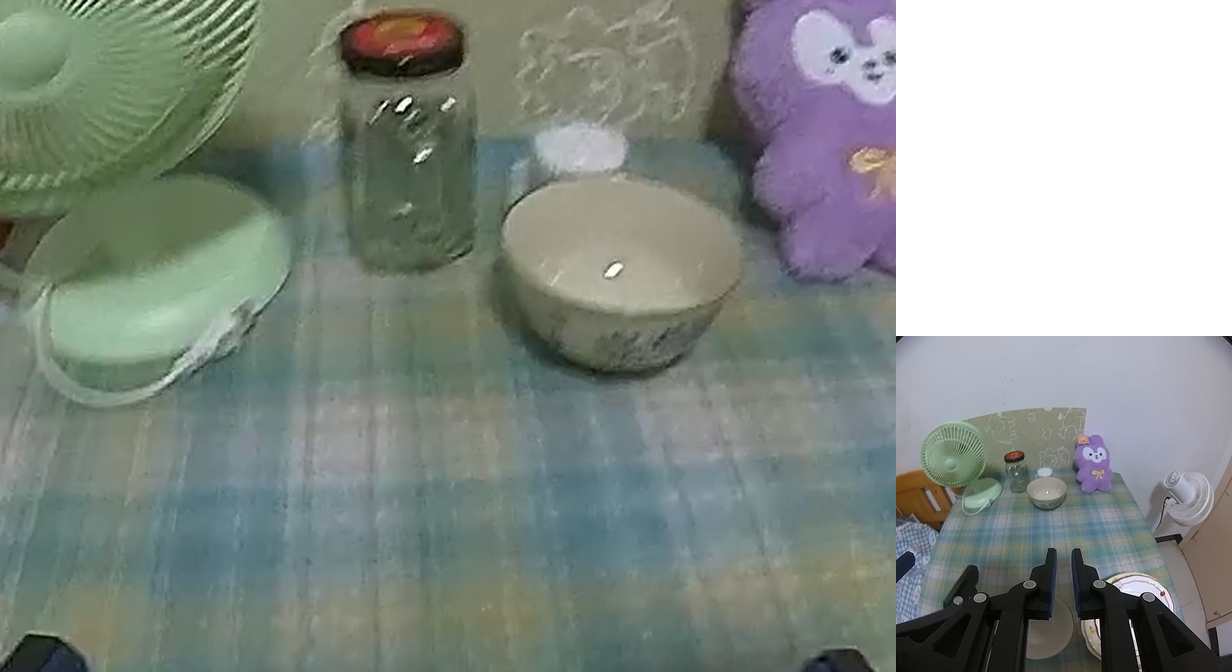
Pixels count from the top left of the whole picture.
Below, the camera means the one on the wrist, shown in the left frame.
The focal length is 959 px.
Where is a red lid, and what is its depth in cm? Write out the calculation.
Pixel: (404, 44)
Opposite edges: (339, 44), (463, 44)
Span in the image = 463 − 339 = 124 px
Actual span ≈ 6.8 cm
Distance = focal length × actual span / span in the image = 959 × 6.8 / 124 = 52.6 cm
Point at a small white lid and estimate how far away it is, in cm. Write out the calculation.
Pixel: (577, 150)
Opposite edges: (531, 151), (628, 144)
Span in the image = √((628 − 531)² + (151 − 144)²) = 97 px
Actual span ≈ 5.8 cm
Distance = focal length × actual span / span in the image = 959 × 5.8 / 97 = 57.3 cm
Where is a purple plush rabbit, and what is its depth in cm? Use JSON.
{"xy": [846, 139], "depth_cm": 53.2}
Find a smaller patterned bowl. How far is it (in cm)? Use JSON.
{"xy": [620, 275], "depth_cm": 51.9}
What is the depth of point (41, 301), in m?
0.535
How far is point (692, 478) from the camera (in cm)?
45.2
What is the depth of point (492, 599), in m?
0.405
